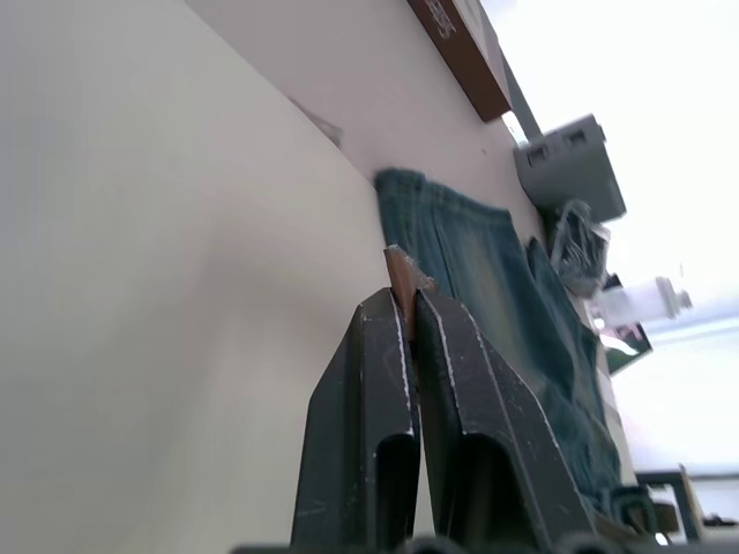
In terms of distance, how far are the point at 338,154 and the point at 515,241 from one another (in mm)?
267

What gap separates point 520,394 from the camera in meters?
0.067

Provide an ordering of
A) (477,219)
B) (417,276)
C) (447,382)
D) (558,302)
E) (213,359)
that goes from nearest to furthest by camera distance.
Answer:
(447,382), (417,276), (213,359), (477,219), (558,302)

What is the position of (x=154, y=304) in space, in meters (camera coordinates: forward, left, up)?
(0.132, 0.061, -0.010)

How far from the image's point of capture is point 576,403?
1.564 feet

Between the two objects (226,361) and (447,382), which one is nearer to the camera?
(447,382)

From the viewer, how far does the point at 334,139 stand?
0.841ft

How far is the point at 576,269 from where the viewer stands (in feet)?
2.063

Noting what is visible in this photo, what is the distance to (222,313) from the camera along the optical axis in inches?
5.96

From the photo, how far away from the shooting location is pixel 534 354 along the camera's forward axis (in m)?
0.407

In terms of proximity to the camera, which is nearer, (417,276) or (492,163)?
(417,276)

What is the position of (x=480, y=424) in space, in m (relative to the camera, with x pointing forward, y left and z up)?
(0.060, -0.016, -0.020)

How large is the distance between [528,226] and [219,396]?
1.724 feet

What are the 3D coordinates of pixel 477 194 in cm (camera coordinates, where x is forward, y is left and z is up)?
(45.3, -11.3, 7.6)

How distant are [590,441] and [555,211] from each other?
1.076 ft

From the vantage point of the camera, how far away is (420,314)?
8.3 centimetres

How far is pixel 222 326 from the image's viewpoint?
0.491ft

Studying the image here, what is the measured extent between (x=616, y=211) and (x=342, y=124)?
569mm

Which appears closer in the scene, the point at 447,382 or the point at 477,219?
the point at 447,382

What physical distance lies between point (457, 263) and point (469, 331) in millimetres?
270

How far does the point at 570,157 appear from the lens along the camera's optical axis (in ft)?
1.973

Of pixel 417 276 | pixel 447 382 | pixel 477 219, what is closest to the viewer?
pixel 447 382

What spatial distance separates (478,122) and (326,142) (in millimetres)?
359
